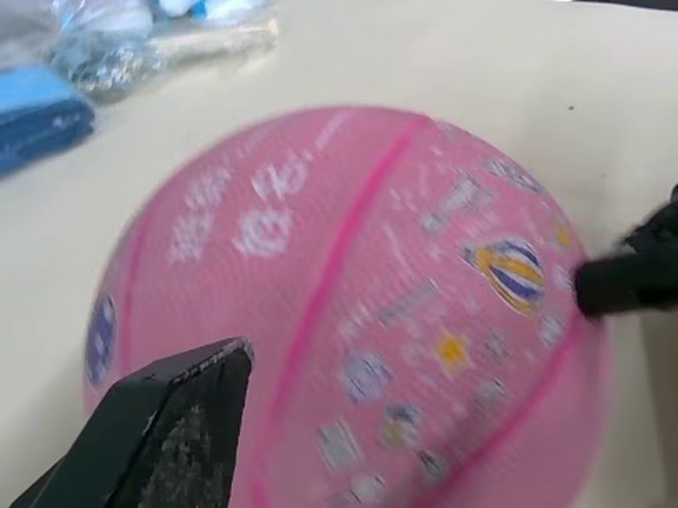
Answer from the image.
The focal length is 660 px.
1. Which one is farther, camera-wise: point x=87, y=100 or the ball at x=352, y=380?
point x=87, y=100
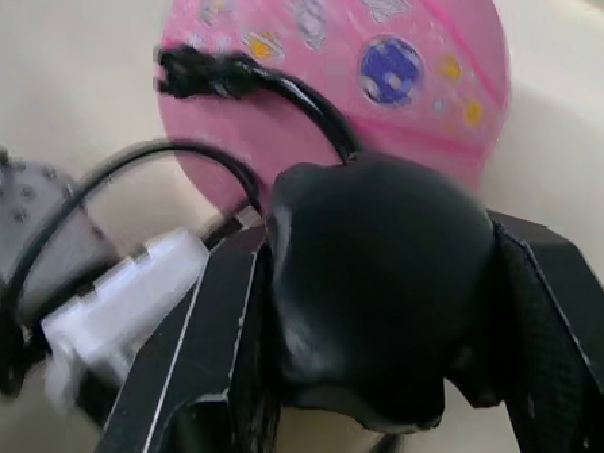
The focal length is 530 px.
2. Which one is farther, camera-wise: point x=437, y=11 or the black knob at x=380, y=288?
point x=437, y=11
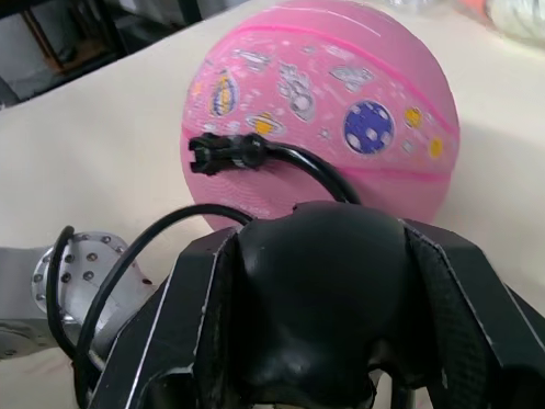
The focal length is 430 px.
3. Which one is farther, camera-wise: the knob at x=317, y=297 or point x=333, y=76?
point x=333, y=76
